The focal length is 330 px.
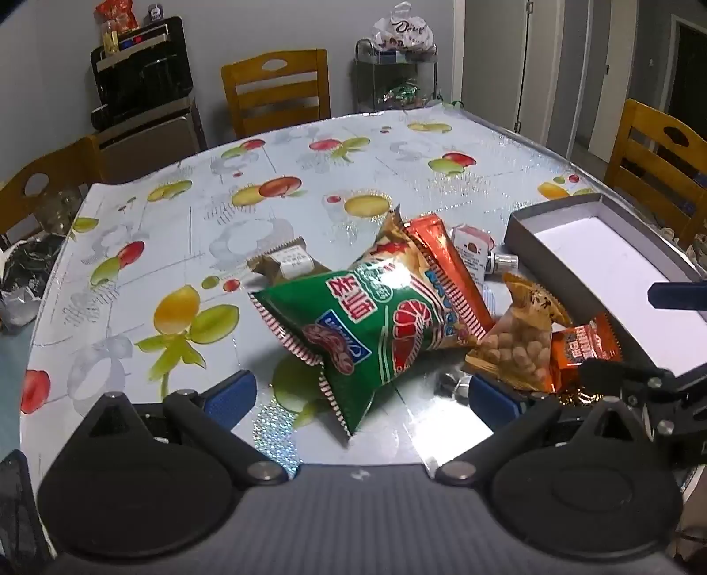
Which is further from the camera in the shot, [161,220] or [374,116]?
[374,116]

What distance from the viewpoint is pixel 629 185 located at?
31.32 inches

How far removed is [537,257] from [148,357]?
0.377 m

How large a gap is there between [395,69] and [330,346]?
1545mm

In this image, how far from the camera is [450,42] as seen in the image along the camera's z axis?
4.345ft

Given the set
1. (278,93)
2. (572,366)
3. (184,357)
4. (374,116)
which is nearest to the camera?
(572,366)

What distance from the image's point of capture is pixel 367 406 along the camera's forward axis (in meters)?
0.199

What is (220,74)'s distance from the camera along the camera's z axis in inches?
39.13

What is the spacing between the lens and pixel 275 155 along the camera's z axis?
1.738ft

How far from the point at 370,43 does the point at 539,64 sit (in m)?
1.500

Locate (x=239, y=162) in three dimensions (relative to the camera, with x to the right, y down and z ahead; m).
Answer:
(-0.213, -0.233, 0.522)

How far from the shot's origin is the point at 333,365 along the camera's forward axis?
7.74 inches

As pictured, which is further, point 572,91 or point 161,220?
point 572,91

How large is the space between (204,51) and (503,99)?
86.80 inches

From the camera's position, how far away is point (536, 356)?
206mm

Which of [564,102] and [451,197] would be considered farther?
[564,102]

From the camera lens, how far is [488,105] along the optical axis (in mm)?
2286

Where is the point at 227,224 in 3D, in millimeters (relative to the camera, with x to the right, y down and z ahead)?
(-165, -87, 382)

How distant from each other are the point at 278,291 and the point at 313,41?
1459 mm

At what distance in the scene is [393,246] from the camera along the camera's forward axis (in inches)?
8.36

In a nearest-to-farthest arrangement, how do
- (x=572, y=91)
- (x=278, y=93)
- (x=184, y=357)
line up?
1. (x=184, y=357)
2. (x=278, y=93)
3. (x=572, y=91)

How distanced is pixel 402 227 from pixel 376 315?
78 mm

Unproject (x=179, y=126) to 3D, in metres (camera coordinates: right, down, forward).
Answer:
(-0.610, -0.569, 0.885)
